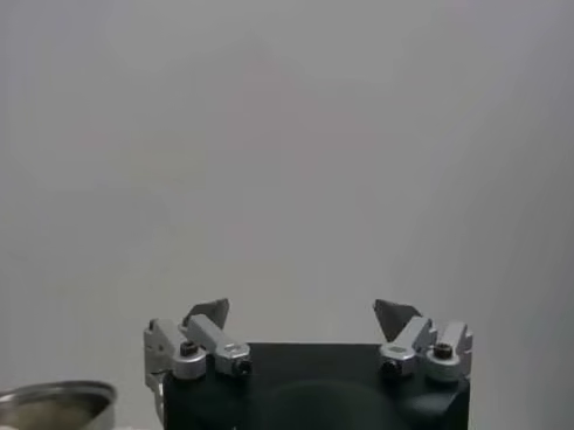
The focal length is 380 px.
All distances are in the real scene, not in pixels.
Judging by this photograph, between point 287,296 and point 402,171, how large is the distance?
273mm

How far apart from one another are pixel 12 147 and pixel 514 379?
0.921 metres

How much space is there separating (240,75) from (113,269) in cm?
39.0

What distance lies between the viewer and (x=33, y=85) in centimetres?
68.4

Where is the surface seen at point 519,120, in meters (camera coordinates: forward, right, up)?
(0.616, 0.376, 0.152)

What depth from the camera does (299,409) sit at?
0.125 metres

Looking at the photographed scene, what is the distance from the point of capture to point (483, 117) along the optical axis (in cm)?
62.0

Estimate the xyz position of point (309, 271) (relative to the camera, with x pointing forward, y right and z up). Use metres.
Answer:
(0.608, 0.035, -0.090)

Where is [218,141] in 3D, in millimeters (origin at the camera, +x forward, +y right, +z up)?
(643, -116, 122)

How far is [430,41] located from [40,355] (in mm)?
834

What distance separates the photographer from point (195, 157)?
0.643 meters

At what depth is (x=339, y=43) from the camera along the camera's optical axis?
25.20 inches

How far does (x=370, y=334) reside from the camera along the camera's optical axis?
593 mm

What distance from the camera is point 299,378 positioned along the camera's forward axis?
0.144 metres

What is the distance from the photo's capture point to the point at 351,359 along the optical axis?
0.518 feet

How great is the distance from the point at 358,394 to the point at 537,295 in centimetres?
58.3

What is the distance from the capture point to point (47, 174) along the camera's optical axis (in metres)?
0.664

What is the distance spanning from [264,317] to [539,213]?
463 mm

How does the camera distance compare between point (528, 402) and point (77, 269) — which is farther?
point (77, 269)
